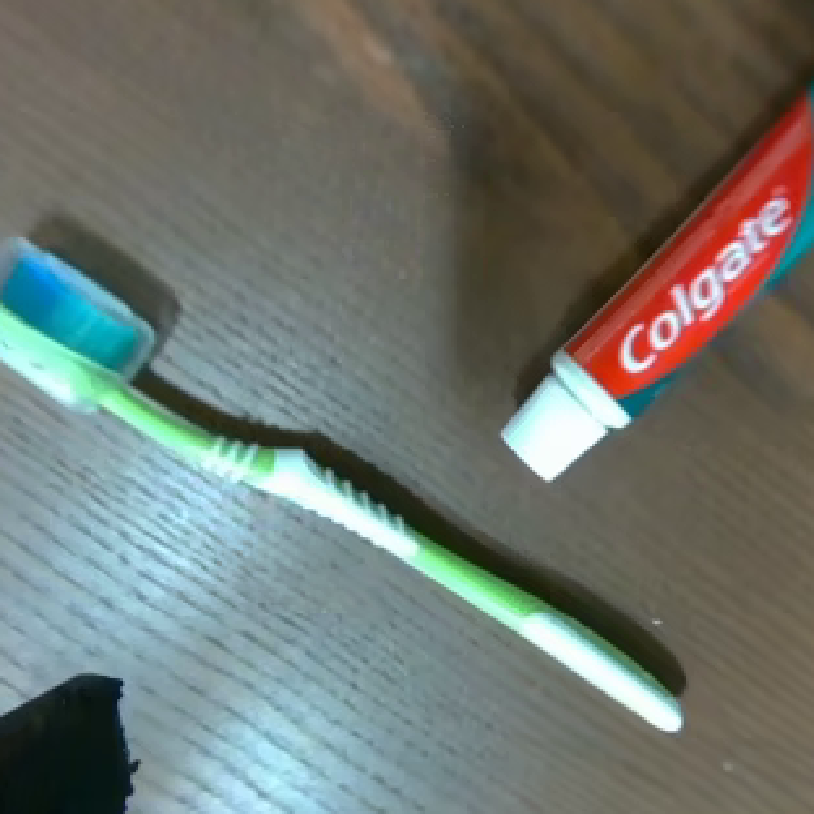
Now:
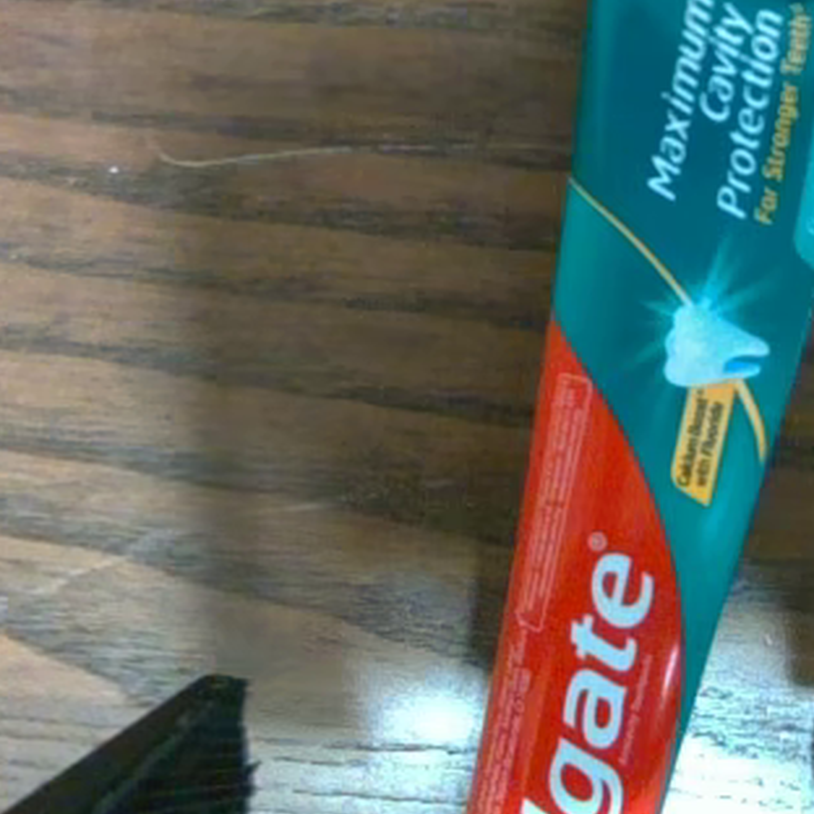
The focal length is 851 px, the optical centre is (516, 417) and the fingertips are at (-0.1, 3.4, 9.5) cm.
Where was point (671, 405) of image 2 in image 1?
out of view
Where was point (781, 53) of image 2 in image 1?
out of view
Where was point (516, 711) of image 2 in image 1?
[697, 244]
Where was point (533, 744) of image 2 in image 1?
[696, 262]
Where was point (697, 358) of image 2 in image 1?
out of view
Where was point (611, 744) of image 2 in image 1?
[729, 281]
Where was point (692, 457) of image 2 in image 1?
out of view
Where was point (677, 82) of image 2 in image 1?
out of view
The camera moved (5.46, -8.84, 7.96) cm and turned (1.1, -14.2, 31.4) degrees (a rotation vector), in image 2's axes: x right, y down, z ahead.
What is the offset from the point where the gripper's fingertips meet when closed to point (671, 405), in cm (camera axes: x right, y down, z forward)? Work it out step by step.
Same point in image 1: out of view, so can't triangulate
Estimated depth ≈ 8.0 cm
Right of the camera = (x − centre x) × depth ÷ focal length = (671 − 516) × 8.0 ÷ 851 = 1.5 cm
Down from the camera = (y − centre y) × depth ÷ focal length = (405 − 417) × 8.0 ÷ 851 = -0.1 cm
From the fingertips = (right, down, depth) − fingertips = (1.5, -0.1, 8.0) − (-0.1, 3.4, 9.5) = (1.6, -3.5, -1.5) cm
Between the fingers? no
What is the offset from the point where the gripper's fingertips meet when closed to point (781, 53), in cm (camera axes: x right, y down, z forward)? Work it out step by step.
Same point in image 1: out of view, so can't triangulate
Estimated depth ≈ 7.9 cm
Right of the camera = (x − centre x) × depth ÷ focal length = (781 − 516) × 7.9 ÷ 851 = 2.5 cm
Down from the camera = (y − centre y) × depth ÷ focal length = (53 − 417) × 7.9 ÷ 851 = -3.4 cm
From the fingertips = (right, down, depth) − fingertips = (2.5, -3.4, 7.9) − (-0.1, 3.4, 9.5) = (2.6, -6.8, -1.6) cm
Between the fingers? no
